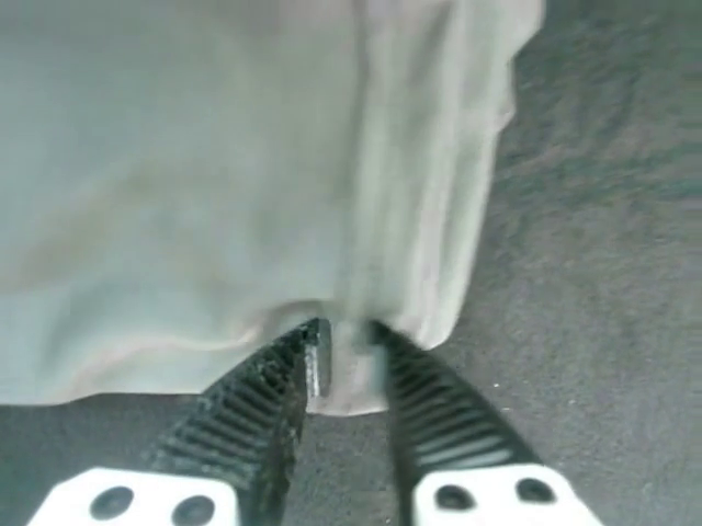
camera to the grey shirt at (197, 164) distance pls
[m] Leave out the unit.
0.139
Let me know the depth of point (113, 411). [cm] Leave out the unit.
16.8
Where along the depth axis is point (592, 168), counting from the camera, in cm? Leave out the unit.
13.9
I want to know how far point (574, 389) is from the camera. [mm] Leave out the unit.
164
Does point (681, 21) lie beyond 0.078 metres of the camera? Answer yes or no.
Yes
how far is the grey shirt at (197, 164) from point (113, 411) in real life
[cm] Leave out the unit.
9.1
